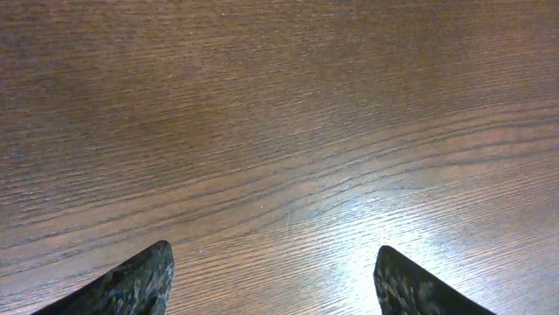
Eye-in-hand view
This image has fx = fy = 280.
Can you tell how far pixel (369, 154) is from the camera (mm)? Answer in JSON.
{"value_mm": 164}

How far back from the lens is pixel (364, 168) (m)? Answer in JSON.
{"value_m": 0.165}

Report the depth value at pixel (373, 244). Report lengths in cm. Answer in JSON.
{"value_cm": 17.3}

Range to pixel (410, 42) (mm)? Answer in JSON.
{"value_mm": 163}

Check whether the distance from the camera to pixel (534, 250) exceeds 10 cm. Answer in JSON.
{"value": true}

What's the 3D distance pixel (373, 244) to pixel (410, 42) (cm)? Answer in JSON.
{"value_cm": 12.2}

